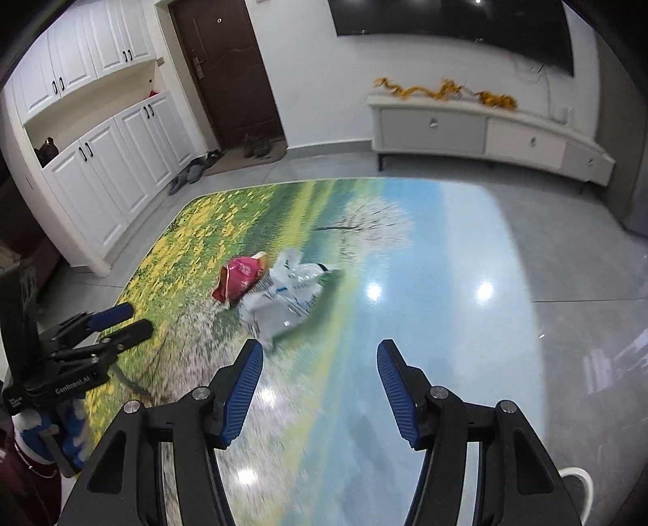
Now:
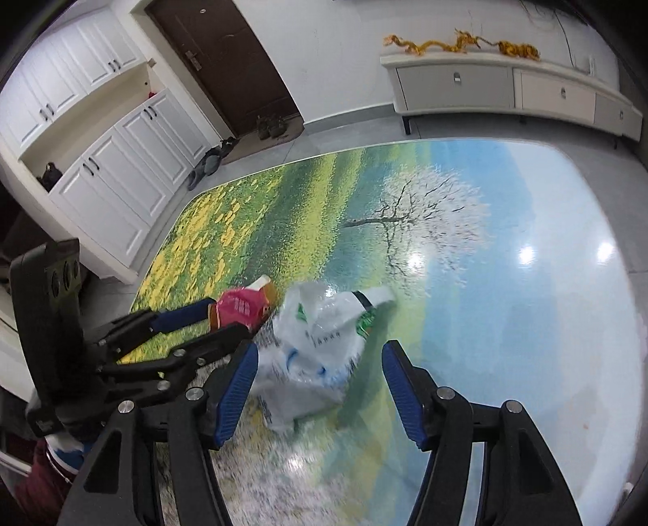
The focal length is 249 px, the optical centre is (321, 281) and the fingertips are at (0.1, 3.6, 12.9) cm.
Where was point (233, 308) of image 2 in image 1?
[238, 270]
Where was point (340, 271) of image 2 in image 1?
[310, 255]
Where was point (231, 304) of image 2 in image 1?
[236, 268]
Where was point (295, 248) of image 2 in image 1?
[280, 240]
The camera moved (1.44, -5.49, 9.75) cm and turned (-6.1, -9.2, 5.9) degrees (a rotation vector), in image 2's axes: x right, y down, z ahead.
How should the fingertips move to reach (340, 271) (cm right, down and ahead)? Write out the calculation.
Same point in image 1: (310, 255)
Lens distortion: small
Corrected for the turn = (310, 255) rotated by (6.1, 9.2, -5.9) degrees = (346, 227)
Parallax in y = 227 − 271 = -44 px
Pixels from centre = 227 − 281 = -54 px
Depth = (focal length × move down − pixels from centre × move ahead) ÷ parallax = (249 × (-5.49) − (-54) × 9.75) ÷ (-44) = (-1367.01 − (-526.5)) ÷ (-44) = -840.51 ÷ (-44) = 19.1 cm
Right of the camera = (x − centre x) × depth ÷ focal length = (340 − 321) × 19.1 ÷ 249 = 1.5 cm
Down from the camera = (y − centre y) × depth ÷ focal length = (271 − 281) × 19.1 ÷ 249 = -0.8 cm
From the fingertips = (right, down, depth) − fingertips = (1.5, -0.8, 19.1) − (0.1, 3.6, 12.9) = (1.4, -4.4, 6.2) cm
Between the fingers? no
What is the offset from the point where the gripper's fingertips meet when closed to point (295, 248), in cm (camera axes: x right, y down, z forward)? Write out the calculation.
Same point in image 1: (280, 240)
Lens distortion: small
Corrected for the turn = (280, 240) rotated by (6.1, 9.2, -5.9) degrees = (314, 215)
Parallax in y = 215 − 248 = -33 px
Pixels from centre = 215 − 281 = -66 px
Depth = (focal length × move down − pixels from centre × move ahead) ÷ parallax = (249 × (-5.49) − (-66) × 9.75) ÷ (-33) = (-1367.01 − (-643.5)) ÷ (-33) = -723.51 ÷ (-33) = 21.9 cm
Right of the camera = (x − centre x) × depth ÷ focal length = (295 − 321) × 21.9 ÷ 249 = -2.3 cm
Down from the camera = (y − centre y) × depth ÷ focal length = (248 − 281) × 21.9 ÷ 249 = -2.9 cm
From the fingertips = (right, down, depth) − fingertips = (-2.3, -2.9, 21.9) − (0.1, 3.6, 12.9) = (-2.4, -6.5, 9.0) cm
Between the fingers? no
